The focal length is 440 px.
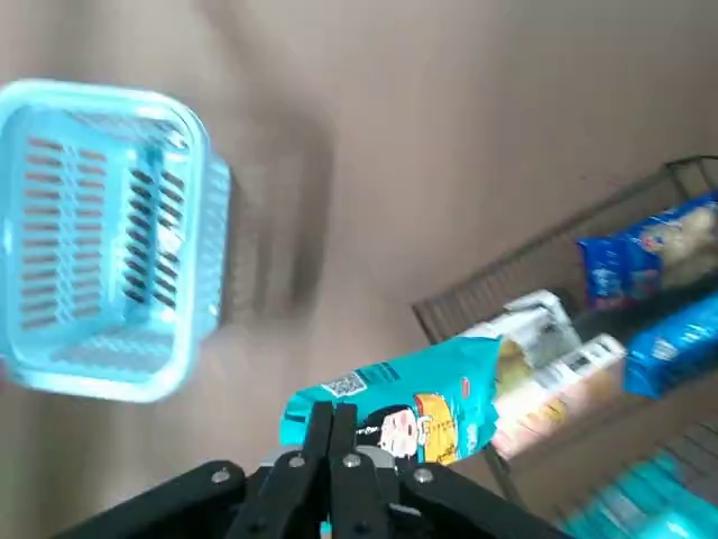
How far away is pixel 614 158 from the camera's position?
1.891ft

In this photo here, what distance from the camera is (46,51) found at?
601 mm

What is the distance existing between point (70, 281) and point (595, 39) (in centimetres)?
75.8

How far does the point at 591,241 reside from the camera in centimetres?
54.2

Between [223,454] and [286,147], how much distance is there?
18.24 inches

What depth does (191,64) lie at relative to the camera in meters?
0.594

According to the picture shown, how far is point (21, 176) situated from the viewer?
0.486 meters

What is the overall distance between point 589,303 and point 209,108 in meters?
0.578

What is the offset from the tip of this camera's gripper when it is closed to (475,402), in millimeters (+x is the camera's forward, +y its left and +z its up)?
(19, -55, 2)

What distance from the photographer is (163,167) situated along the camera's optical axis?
1.955 feet

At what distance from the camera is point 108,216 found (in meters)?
0.604

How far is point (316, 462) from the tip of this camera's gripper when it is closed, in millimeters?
45

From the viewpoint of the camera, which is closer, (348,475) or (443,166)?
(348,475)

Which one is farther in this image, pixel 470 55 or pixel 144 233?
pixel 144 233

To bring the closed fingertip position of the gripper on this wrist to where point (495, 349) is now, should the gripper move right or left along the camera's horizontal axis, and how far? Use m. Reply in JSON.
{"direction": "right", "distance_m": 0.070}

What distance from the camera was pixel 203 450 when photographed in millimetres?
656

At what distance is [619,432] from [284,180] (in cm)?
59.4

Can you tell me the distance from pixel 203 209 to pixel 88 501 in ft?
1.776

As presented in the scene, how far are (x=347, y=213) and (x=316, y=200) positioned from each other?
46 mm

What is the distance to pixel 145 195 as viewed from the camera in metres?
0.604

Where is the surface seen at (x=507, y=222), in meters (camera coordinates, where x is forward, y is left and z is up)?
(0.594, -0.201, 0.066)

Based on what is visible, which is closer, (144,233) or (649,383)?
(649,383)

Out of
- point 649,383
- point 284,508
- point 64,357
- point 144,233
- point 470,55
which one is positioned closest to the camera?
point 284,508

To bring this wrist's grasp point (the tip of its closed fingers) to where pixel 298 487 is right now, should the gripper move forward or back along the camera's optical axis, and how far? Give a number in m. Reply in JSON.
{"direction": "back", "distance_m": 0.058}

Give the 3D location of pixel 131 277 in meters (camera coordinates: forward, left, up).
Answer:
(0.619, 0.328, -0.009)

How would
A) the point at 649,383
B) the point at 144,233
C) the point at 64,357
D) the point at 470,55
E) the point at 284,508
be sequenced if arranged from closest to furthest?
the point at 284,508
the point at 649,383
the point at 64,357
the point at 470,55
the point at 144,233

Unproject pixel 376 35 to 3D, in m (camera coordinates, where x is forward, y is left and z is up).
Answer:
(0.577, -0.021, 0.315)
